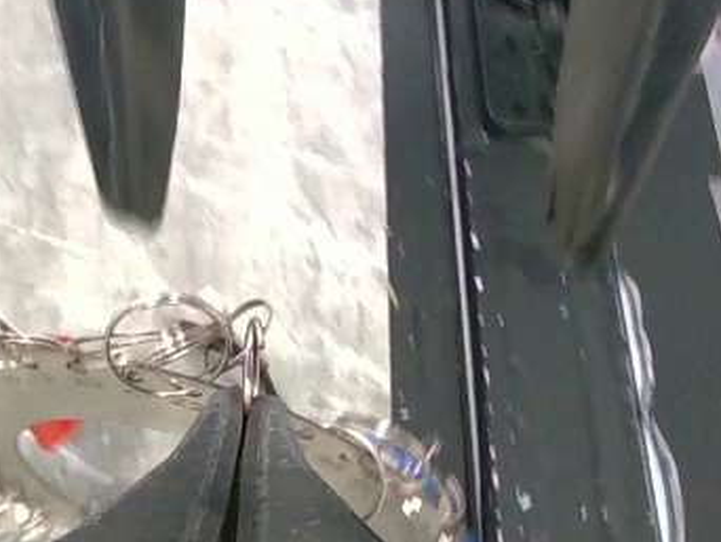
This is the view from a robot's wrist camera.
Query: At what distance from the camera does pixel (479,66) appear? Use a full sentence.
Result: Pixel (479,66) sits 15.9 inches from the camera.
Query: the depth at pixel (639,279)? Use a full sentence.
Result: Relative to the camera, pixel (639,279) sits at a depth of 14.2 inches.
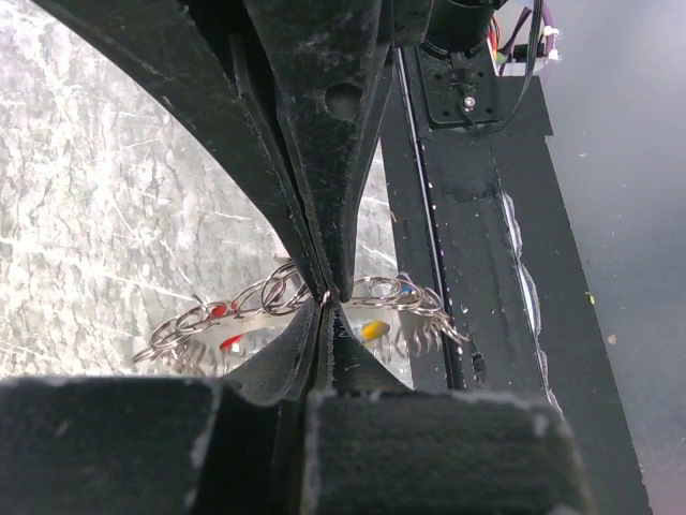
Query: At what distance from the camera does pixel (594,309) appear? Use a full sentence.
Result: Pixel (594,309) sits 13.2 inches from the camera.
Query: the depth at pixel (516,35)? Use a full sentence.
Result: Relative to the camera, pixel (516,35) sits at a depth of 16.4 inches.
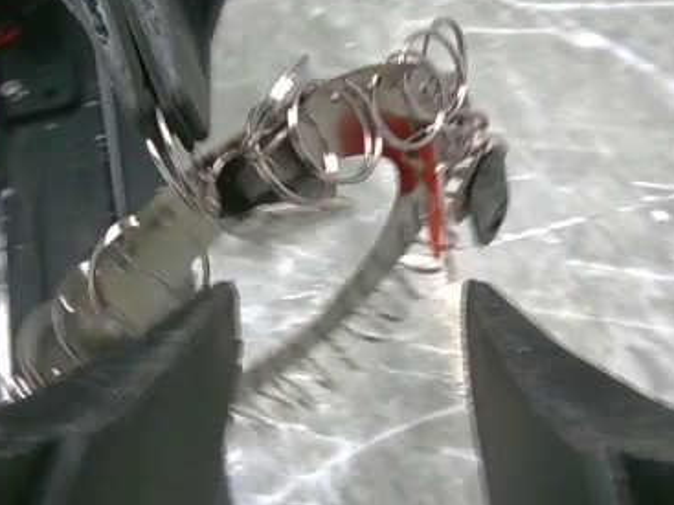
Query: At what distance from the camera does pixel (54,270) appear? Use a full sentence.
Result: Pixel (54,270) sits 15.7 inches from the camera.
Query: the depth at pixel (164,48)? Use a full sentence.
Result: Relative to the camera, pixel (164,48) sits at a depth of 4.9 inches.
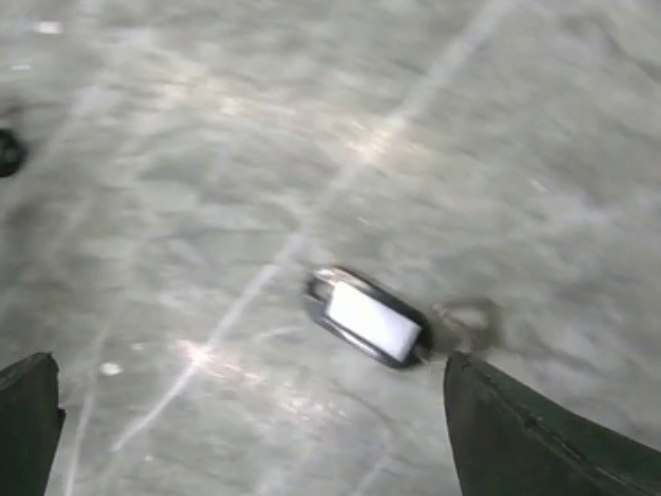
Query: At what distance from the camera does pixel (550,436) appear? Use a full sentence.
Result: Pixel (550,436) sits 3.9 inches from the camera.
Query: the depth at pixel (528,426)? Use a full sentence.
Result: Relative to the camera, pixel (528,426) sits at a depth of 4.0 inches.
